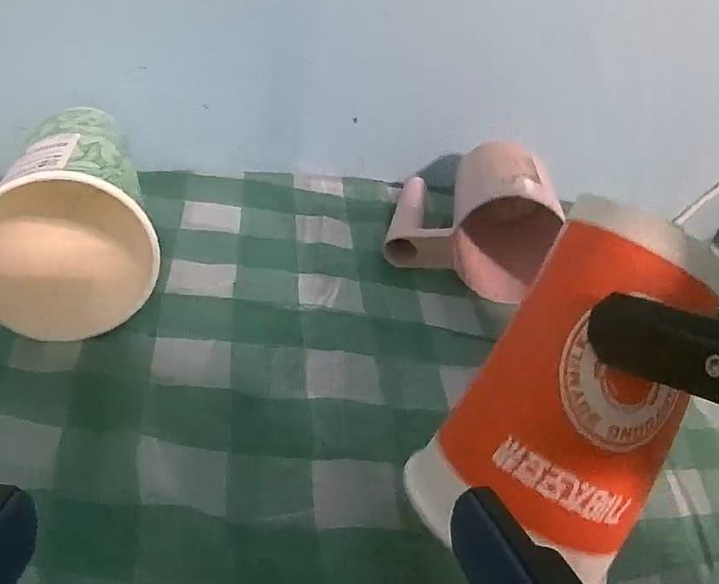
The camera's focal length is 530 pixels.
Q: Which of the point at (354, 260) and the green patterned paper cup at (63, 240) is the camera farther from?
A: point at (354, 260)
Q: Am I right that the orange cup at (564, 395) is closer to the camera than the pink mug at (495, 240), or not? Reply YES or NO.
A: YES
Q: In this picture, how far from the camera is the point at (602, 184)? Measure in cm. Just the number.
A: 44.6
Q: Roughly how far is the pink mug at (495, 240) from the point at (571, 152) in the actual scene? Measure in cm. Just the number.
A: 14.5
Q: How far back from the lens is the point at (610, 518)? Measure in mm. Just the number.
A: 132
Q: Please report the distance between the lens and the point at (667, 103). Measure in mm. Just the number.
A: 396
